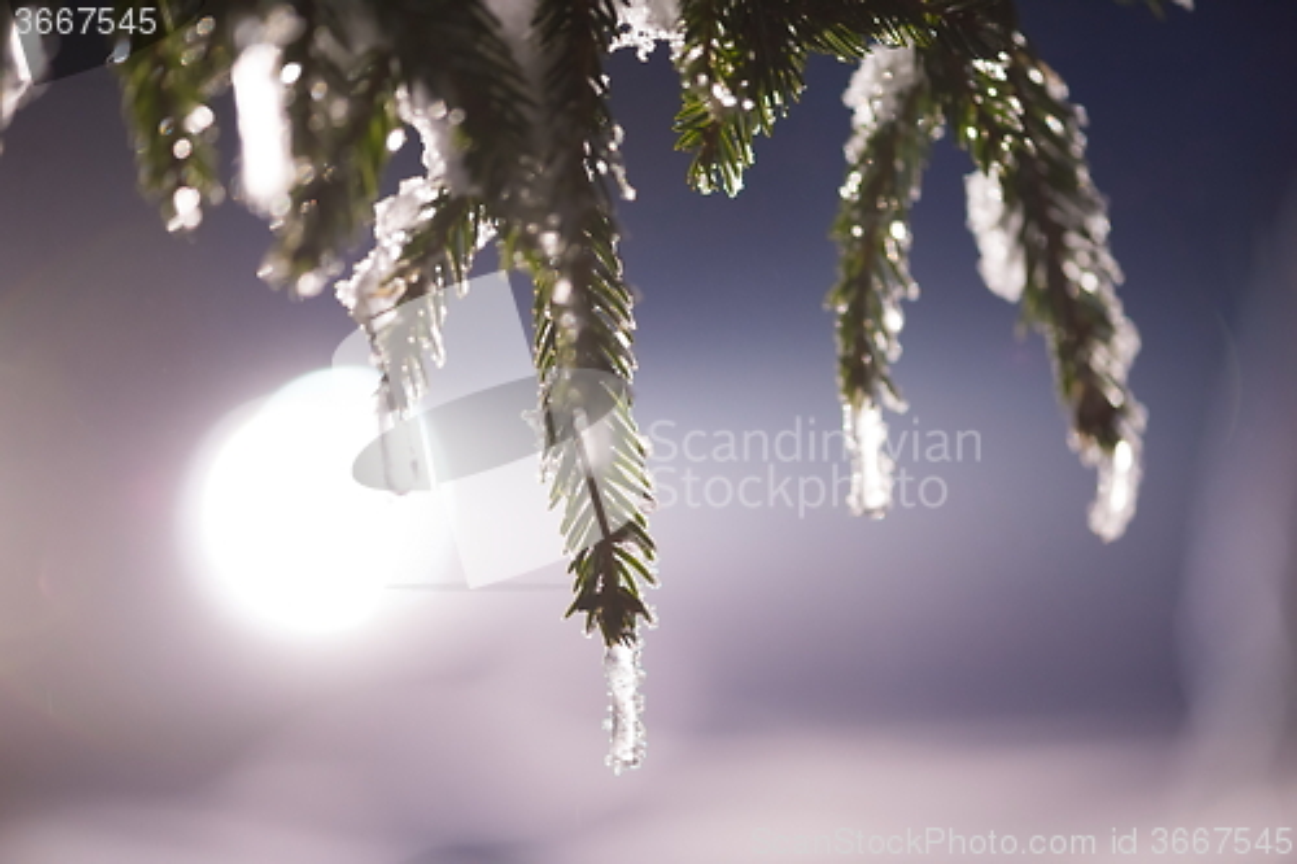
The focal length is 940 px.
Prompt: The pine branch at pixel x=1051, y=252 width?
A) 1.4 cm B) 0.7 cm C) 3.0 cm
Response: C) 3.0 cm

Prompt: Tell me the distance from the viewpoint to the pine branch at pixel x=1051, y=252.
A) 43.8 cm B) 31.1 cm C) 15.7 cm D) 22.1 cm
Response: D) 22.1 cm

